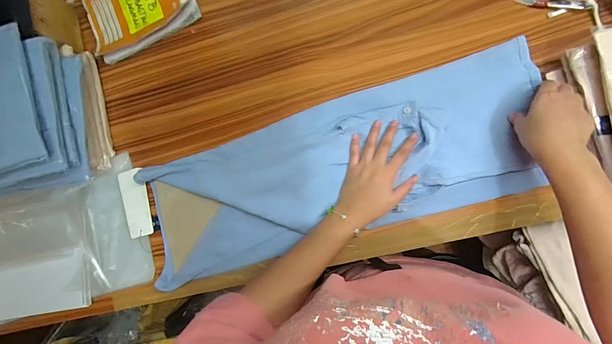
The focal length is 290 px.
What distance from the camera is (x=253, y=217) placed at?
0.47 metres

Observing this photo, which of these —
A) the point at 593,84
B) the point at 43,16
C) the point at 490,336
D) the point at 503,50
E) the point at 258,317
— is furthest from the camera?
the point at 43,16

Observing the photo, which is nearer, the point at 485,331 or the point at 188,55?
the point at 485,331

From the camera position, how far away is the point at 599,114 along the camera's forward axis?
0.38 meters

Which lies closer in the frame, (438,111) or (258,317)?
(258,317)

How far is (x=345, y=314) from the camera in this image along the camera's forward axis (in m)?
0.23

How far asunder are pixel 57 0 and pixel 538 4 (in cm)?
82.0

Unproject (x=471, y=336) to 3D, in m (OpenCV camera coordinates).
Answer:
(0.116, 0.115, 0.202)

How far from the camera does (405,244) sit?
0.47 metres

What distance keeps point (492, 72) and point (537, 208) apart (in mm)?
215

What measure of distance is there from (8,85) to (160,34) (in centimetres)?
24.0

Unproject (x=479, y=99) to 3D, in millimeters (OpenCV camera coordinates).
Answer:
(265, -110, 443)

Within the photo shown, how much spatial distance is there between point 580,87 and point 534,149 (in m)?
0.13

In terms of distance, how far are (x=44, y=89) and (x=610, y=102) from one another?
0.77 metres

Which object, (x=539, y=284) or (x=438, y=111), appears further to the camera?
(x=539, y=284)

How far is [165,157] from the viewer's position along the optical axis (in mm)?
542

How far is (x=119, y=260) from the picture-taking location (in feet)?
1.74

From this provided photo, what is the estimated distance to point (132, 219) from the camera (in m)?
0.52

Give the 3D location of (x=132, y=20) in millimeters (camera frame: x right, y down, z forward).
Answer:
(-324, -284, 541)

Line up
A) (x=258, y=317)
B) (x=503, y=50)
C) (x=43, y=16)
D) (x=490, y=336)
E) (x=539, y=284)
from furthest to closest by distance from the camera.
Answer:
(x=539, y=284)
(x=43, y=16)
(x=503, y=50)
(x=258, y=317)
(x=490, y=336)

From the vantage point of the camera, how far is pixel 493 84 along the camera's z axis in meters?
0.44

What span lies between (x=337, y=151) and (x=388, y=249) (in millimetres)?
181

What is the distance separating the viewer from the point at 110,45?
1.781 feet
